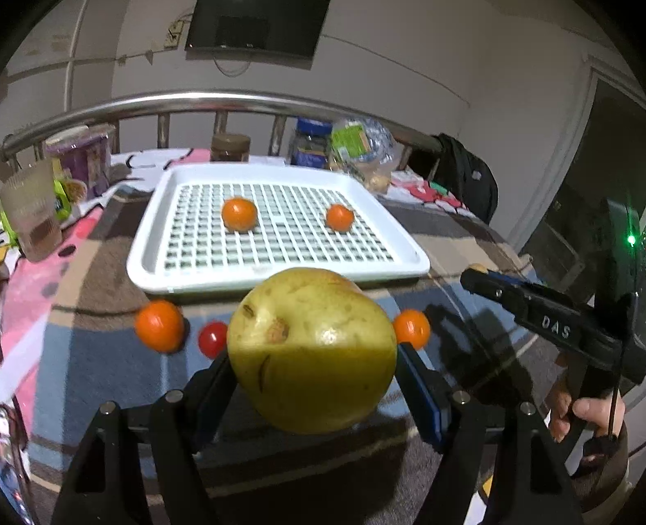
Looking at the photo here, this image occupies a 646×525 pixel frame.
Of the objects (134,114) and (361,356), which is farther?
(134,114)

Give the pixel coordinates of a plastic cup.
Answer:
(30, 214)

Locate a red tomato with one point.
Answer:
[213, 339]

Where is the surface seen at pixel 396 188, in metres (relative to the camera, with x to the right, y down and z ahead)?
(0.183, -0.186, 0.590)

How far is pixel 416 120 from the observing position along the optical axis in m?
1.672

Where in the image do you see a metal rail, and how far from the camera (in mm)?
(239, 101), 470 mm

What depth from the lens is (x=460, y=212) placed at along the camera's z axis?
2.042ft

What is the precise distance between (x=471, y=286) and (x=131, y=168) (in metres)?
0.571

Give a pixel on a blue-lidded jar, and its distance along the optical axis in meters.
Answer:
(309, 142), 0.390 meters

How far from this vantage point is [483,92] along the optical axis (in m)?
1.482

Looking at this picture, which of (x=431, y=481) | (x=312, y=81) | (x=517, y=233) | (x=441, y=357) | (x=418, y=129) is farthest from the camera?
(x=418, y=129)

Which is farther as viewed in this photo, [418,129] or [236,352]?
[418,129]

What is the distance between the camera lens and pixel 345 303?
8.7 centimetres

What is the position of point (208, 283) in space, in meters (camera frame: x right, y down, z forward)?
(-0.086, 0.015, 0.176)

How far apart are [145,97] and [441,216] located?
74.8 cm

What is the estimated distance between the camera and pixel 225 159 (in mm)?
387

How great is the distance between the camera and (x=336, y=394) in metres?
0.079

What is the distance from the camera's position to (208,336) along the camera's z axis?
15.5 cm

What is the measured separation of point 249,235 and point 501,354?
1.127ft

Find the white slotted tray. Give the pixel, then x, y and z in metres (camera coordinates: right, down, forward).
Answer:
(157,259), at (-0.161, -0.005, 0.208)

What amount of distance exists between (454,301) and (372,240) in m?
0.138

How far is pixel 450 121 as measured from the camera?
1731mm

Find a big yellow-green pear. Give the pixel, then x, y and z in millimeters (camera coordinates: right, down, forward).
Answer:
(313,349), at (-3, 28, 79)
